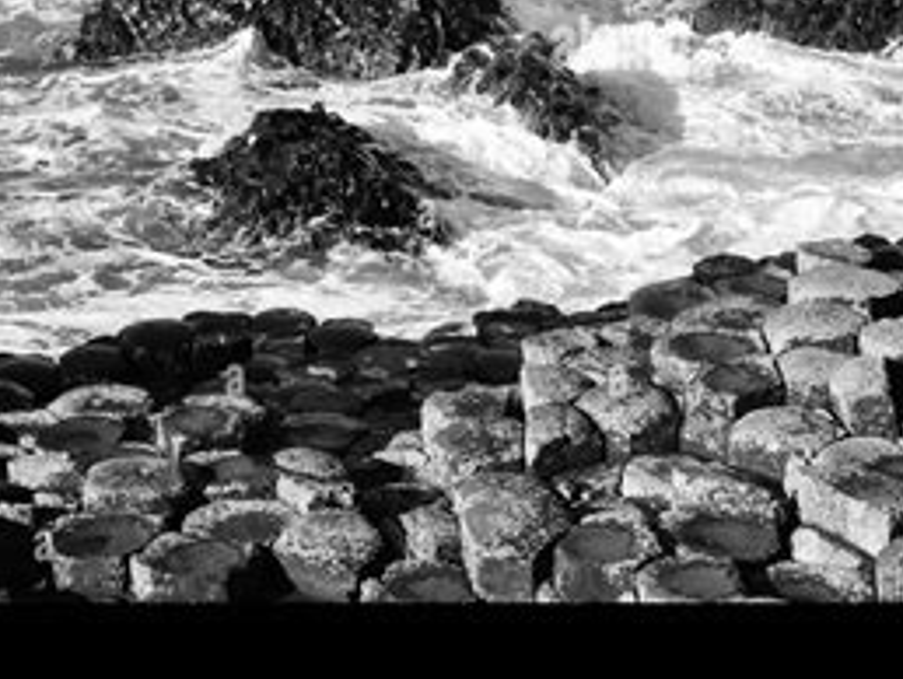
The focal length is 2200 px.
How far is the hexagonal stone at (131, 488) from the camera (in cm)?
792.6
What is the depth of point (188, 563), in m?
7.383
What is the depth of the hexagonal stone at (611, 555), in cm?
738.7
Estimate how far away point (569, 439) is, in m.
8.273
